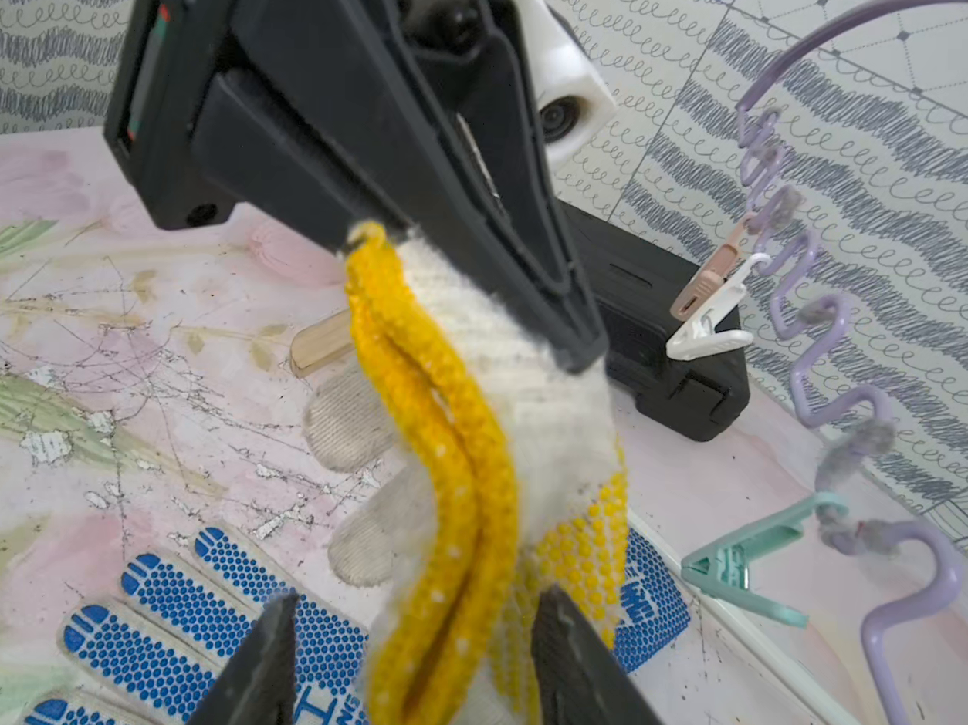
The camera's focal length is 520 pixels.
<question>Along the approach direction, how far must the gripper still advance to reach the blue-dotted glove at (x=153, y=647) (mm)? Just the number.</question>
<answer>98</answer>
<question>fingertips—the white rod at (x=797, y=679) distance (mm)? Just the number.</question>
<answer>373</answer>
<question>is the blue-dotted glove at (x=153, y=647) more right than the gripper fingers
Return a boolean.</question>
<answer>False</answer>
